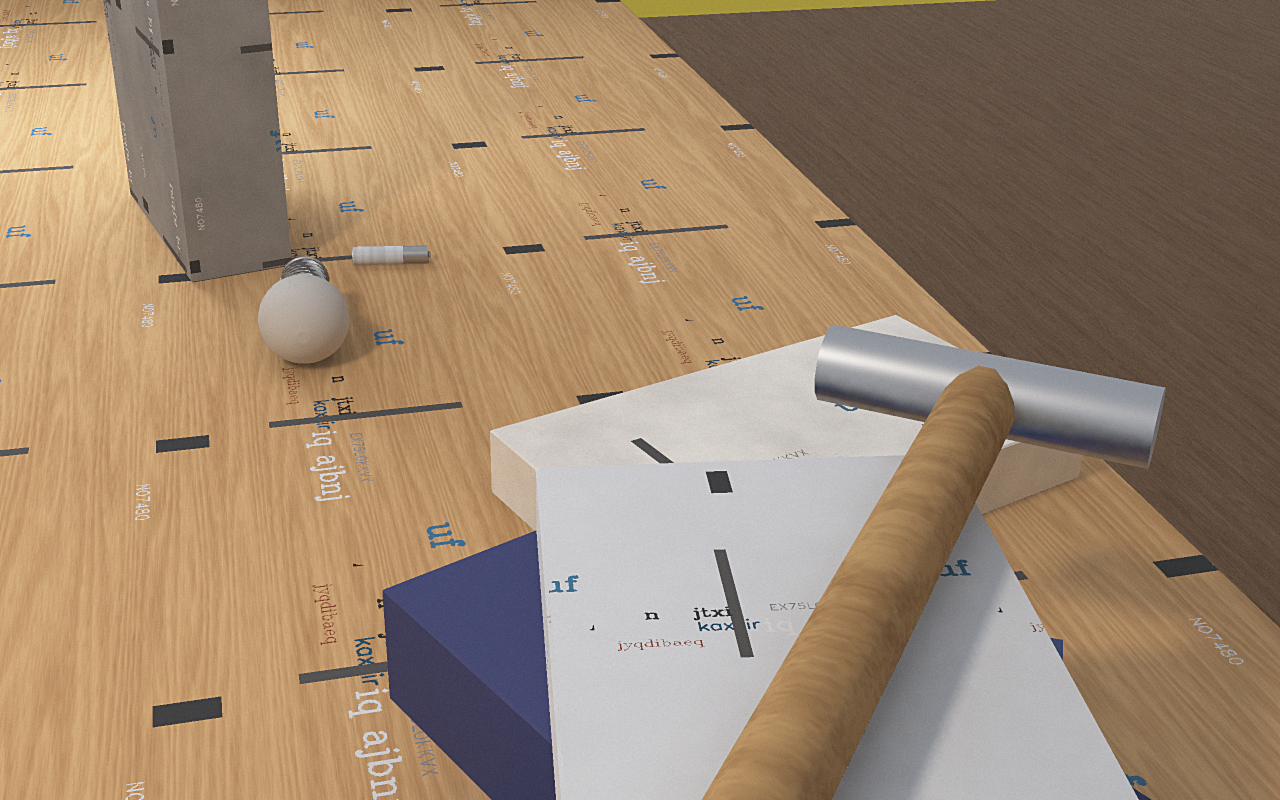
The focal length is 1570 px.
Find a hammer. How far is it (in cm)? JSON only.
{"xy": [912, 532], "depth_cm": 42.3}
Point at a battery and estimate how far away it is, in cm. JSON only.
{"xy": [390, 255], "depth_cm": 92.2}
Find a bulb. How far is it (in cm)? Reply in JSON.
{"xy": [303, 313], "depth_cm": 78.2}
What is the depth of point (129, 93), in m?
0.951
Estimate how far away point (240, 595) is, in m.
0.626
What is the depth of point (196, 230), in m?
0.887
